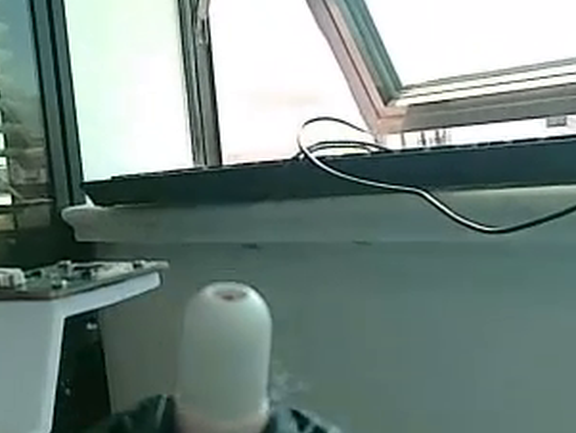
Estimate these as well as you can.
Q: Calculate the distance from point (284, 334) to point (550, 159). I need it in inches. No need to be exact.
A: about 10 in
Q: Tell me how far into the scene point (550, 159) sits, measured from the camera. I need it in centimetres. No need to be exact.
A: about 47 cm
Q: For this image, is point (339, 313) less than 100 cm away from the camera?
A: yes
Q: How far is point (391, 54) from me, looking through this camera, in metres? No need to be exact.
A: about 1.12 m
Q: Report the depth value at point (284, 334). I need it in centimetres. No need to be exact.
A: about 63 cm
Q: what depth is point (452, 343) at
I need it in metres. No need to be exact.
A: about 0.54 m
